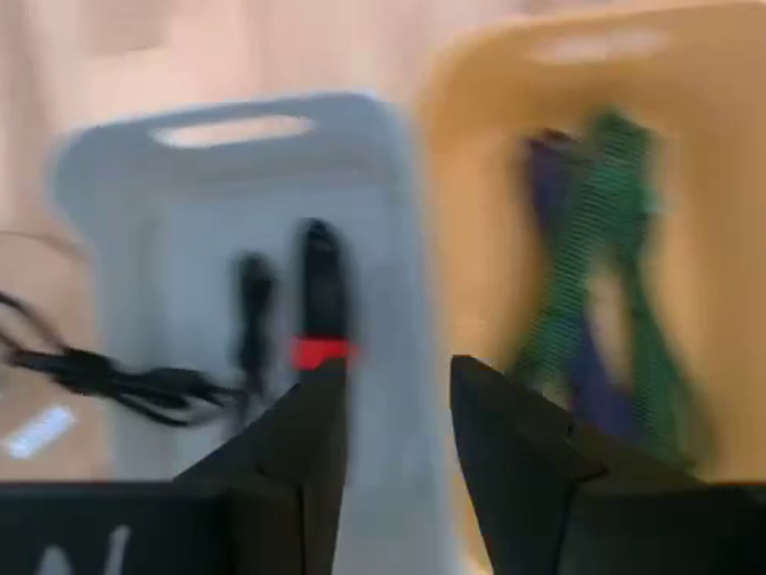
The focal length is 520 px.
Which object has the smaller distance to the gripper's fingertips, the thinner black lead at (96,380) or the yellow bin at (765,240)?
The thinner black lead.
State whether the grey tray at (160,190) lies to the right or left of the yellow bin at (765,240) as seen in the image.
Left.
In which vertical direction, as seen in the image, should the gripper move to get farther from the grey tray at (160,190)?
Down.
